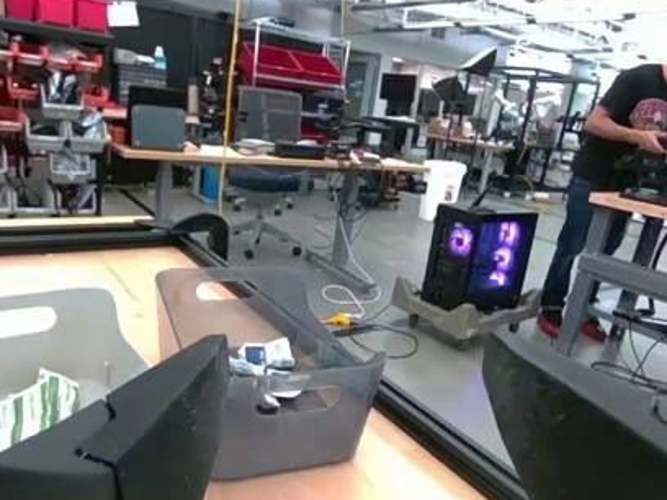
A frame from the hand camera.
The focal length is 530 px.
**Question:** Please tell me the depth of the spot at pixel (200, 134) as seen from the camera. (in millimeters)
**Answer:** 3061 millimeters

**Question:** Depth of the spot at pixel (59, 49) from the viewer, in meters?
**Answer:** 2.065 meters

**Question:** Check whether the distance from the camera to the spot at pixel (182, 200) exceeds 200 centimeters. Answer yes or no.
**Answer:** yes

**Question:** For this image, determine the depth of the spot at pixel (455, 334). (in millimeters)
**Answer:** 2285 millimeters

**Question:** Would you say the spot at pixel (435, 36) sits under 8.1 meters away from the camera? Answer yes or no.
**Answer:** yes

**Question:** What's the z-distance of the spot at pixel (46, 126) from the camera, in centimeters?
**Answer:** 215.8 centimeters

